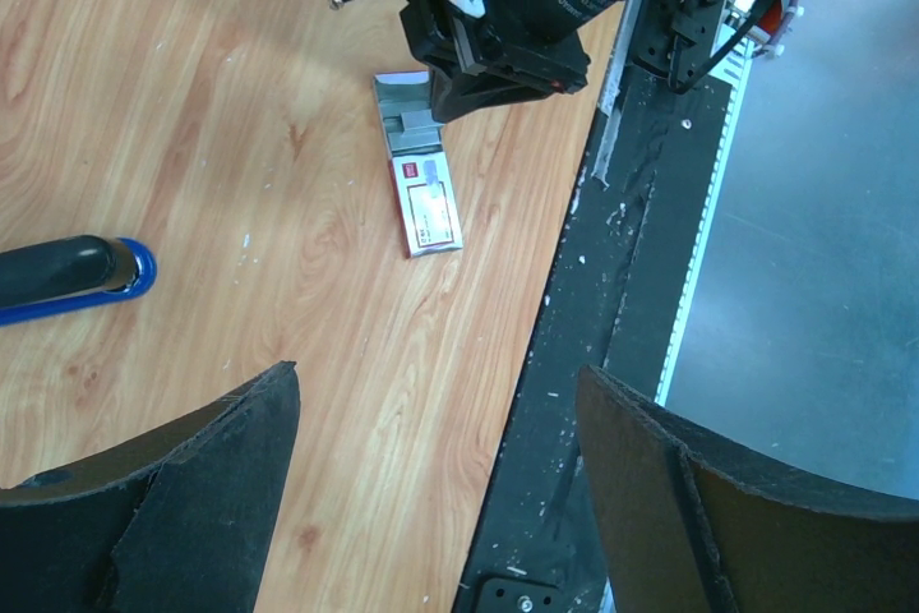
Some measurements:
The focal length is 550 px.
<question>Where is the blue stapler left-right relative to the gripper fingers, and how far? No need to be exact.</question>
<answer>Left 18 cm.</answer>
<question>Along the gripper's forward direction, how far do the fingertips have left to the blue stapler? No need to be exact.</question>
<answer>10 cm.</answer>
